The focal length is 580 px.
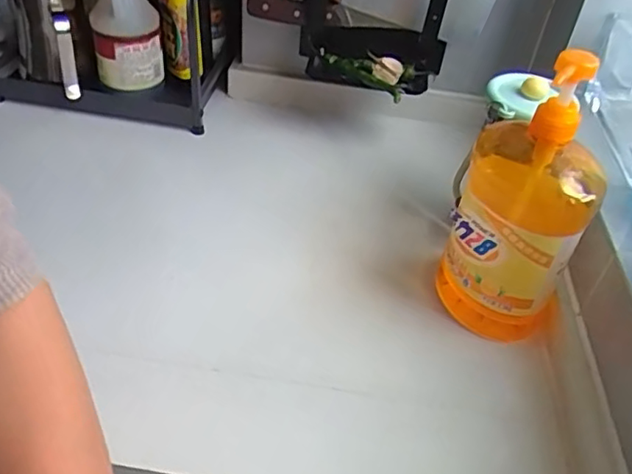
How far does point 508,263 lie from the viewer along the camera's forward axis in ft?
1.692

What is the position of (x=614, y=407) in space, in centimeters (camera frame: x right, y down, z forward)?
(24.0, 13.6, 47.5)

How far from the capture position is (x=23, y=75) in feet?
2.605

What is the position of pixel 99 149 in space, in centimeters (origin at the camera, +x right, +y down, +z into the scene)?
(-30.1, -12.3, 80.5)

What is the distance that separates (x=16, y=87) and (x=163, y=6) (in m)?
0.233

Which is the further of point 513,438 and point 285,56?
point 285,56

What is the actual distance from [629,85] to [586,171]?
0.216 metres

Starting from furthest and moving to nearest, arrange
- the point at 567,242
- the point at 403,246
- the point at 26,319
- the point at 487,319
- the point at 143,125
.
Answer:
the point at 143,125 → the point at 403,246 → the point at 487,319 → the point at 567,242 → the point at 26,319

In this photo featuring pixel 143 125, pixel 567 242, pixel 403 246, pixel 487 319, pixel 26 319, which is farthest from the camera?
pixel 143 125

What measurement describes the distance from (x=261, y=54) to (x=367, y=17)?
18.7cm

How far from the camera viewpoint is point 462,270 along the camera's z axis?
0.563 meters

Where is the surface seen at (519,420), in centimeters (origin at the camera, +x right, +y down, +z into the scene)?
(17.8, 16.0, 51.7)

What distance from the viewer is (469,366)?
553mm

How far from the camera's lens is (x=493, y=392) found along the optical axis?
0.533m

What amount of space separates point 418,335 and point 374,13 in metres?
0.397

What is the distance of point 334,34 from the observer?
73.3cm

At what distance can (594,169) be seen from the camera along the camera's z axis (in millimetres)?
491

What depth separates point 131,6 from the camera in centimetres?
71.1

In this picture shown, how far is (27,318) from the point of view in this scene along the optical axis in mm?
333

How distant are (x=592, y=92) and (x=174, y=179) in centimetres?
54.9

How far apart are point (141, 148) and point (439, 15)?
429 mm

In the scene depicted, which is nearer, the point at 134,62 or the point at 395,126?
the point at 134,62

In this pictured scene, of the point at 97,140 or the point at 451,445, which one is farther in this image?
the point at 97,140
